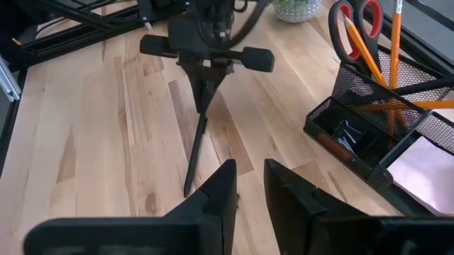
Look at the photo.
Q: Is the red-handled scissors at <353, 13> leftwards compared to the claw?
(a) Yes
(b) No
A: b
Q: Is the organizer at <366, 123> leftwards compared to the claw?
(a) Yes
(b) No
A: b
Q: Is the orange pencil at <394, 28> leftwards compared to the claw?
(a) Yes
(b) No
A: b
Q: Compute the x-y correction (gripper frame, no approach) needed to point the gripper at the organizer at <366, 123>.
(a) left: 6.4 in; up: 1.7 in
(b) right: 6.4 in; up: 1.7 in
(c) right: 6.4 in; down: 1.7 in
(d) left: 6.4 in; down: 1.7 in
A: c
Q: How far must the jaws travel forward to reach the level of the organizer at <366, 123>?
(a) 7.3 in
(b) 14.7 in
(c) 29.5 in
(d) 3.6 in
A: a
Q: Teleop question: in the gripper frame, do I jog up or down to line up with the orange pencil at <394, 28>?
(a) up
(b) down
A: a
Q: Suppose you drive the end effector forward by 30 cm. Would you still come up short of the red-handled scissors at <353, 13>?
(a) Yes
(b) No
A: b
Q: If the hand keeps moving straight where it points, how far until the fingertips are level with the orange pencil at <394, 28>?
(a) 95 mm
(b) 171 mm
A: b
